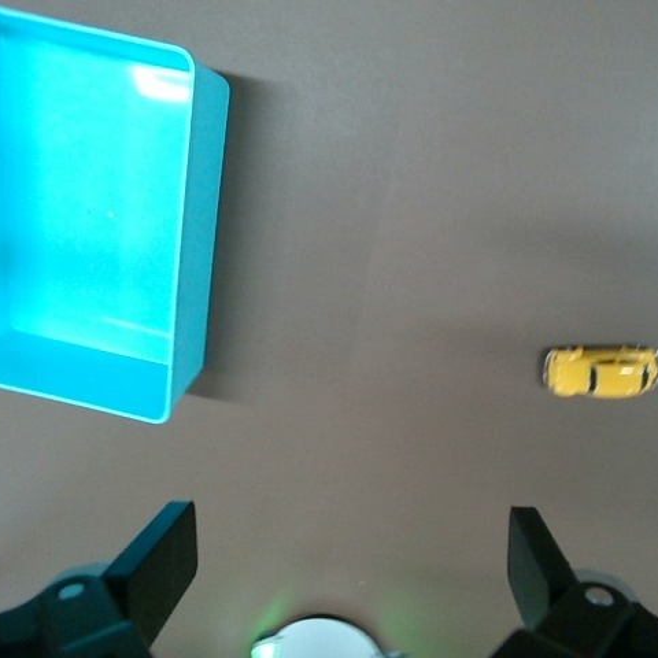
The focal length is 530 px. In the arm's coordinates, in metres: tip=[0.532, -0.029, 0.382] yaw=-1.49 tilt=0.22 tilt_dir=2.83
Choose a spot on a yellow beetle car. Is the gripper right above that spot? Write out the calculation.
Yellow beetle car: at (609, 370)
Where the gripper would land: (407, 287)
Gap right in the picture ≈ 0.194 m
Gap up in the picture ≈ -0.076 m
Picture right, in the arm's axes = (cos(yaw), sin(yaw)) = (cos(-1.49), sin(-1.49)) = (0.081, -0.997)
Picture up, in the arm's axes = (-sin(yaw), cos(yaw)) = (0.997, 0.081)
Move = gap right × picture right + gap up × picture up = 0.194 × (0.081, -0.997) + (-0.076) × (0.997, 0.081) = (-0.060, -0.200) m
Goal = tip + move = (0.532, -0.029) + (-0.060, -0.200) = (0.472, -0.229) m
Distance to move = √((-0.060)² + (-0.200)²) = 0.209 m
Lined up (within 0.02 m)? 0.209 ≥ 0.02, so no
